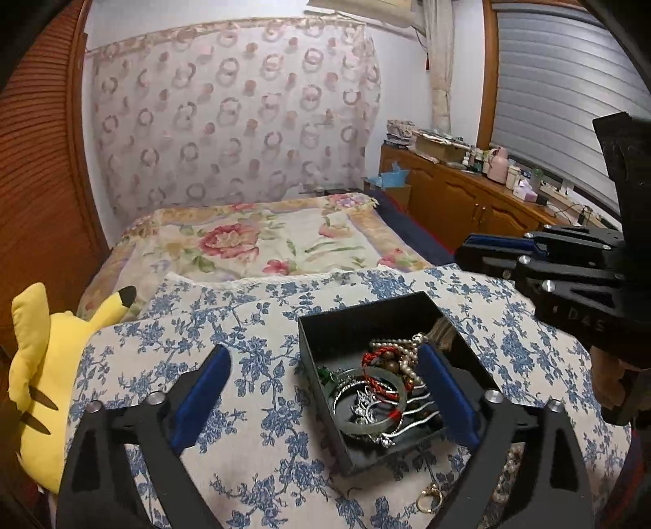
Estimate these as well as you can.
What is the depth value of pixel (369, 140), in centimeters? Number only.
195.1
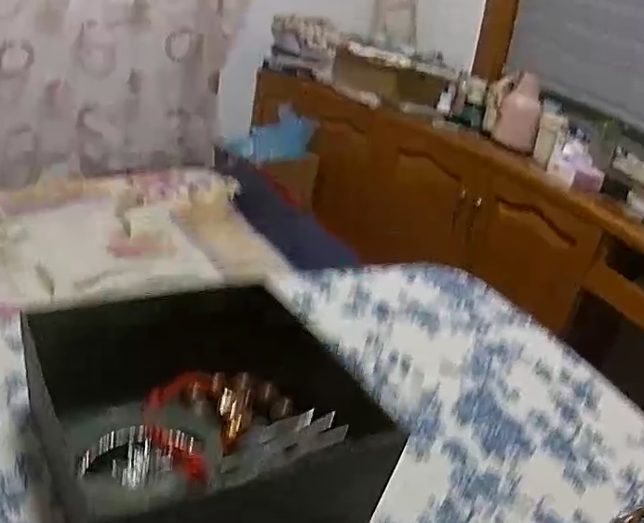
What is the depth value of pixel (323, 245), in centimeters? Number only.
125.6
